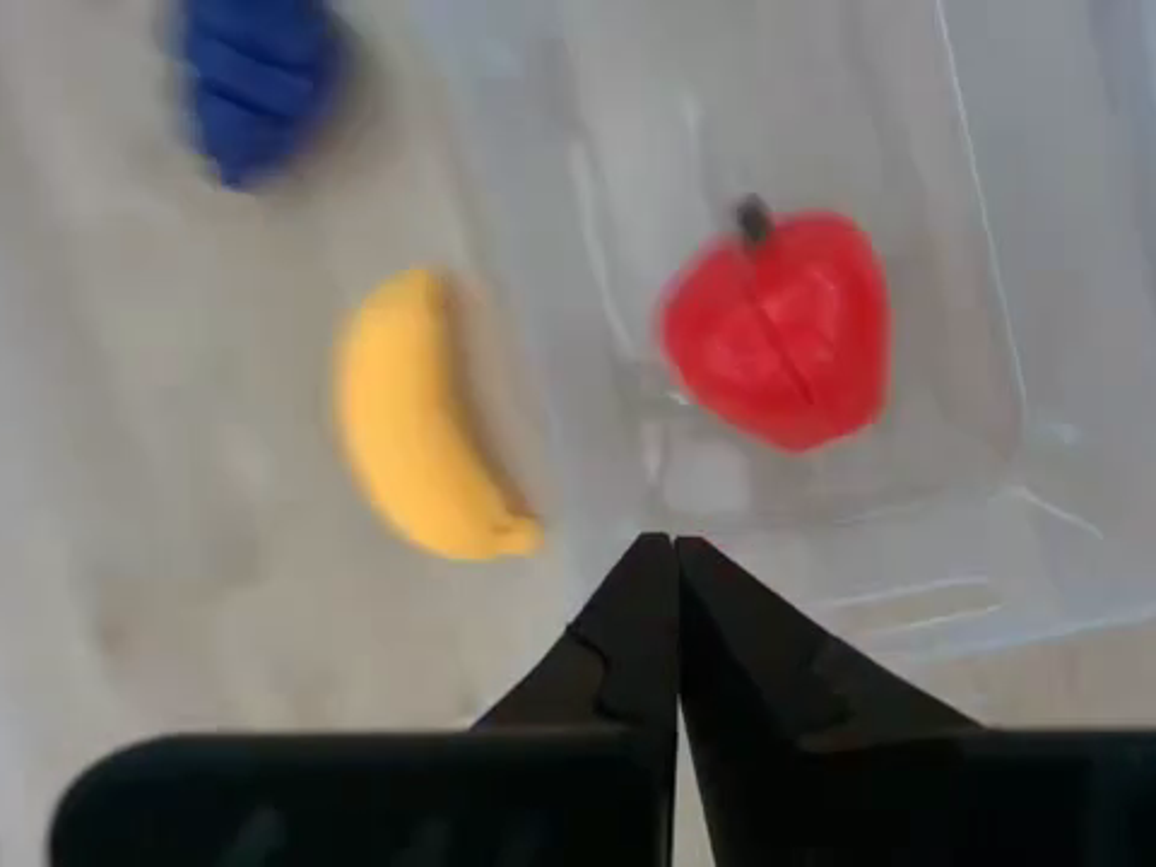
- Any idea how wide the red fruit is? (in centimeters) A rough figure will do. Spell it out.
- Five centimetres
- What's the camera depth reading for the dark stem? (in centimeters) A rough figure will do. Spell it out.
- Nineteen centimetres
